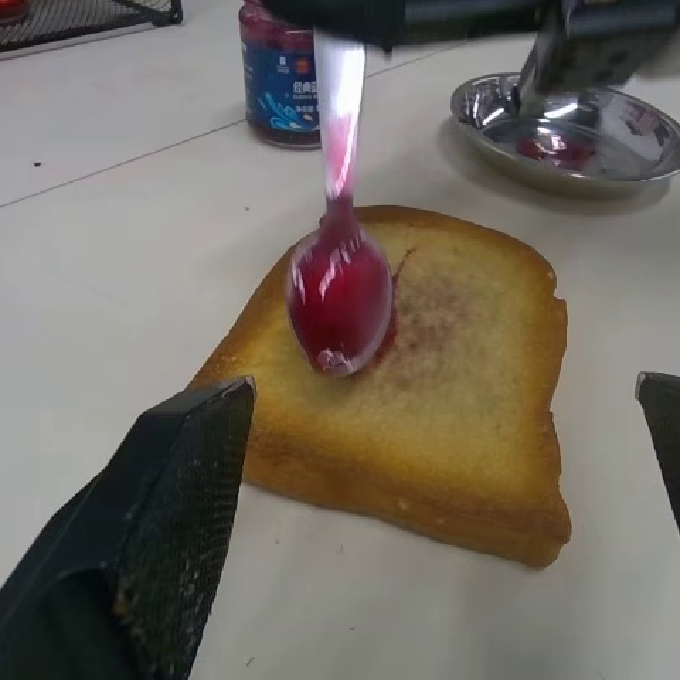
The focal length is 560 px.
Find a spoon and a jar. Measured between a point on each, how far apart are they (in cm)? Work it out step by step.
Spoon: pixel (337, 282), depth ≈ 13.9 cm
Jar: pixel (278, 50), depth ≈ 27.5 cm
Offset in the image plane ≈ 13.7 cm
Depth offset = 27.5 - 13.9 = 13.6 cm
Distance = √(offset in the image plane² + depth offset²) = √(13.7² + 13.6²) = 19.3 cm
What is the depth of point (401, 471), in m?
0.146
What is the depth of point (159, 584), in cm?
6.2
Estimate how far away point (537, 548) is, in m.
0.142
